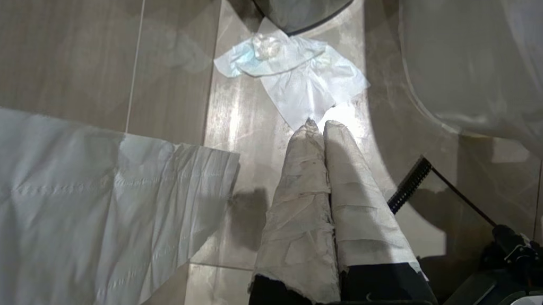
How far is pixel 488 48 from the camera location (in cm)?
35.6

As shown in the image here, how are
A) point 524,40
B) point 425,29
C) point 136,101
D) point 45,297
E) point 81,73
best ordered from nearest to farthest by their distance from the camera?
1. point 45,297
2. point 524,40
3. point 81,73
4. point 136,101
5. point 425,29

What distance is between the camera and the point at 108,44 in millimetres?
334

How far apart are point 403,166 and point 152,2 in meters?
0.490

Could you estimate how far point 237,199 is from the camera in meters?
0.632

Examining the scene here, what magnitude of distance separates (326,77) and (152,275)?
1.645 ft

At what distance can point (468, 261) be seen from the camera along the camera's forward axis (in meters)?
0.610

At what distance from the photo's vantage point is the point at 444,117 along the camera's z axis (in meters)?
0.609

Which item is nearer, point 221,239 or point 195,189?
point 195,189

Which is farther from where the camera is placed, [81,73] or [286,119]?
[286,119]

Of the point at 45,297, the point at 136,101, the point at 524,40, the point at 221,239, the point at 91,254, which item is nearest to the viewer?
the point at 45,297

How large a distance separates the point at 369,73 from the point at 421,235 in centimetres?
31.8

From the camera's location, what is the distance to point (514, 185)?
620mm

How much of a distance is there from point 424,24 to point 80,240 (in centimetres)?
55.9

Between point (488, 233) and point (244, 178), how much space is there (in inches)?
18.22

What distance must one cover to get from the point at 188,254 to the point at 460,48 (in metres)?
0.423

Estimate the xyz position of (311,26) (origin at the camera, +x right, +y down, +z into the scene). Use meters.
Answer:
(0.073, -0.235, 0.634)

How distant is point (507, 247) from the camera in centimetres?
45.9

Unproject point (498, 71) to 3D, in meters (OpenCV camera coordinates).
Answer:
(0.237, -0.085, 0.345)

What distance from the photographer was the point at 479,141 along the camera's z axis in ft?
2.066

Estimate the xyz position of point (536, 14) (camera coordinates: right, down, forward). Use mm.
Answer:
(191, -100, 236)

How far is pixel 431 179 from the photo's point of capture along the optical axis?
62.9 centimetres

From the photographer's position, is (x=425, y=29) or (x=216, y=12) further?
(x=216, y=12)
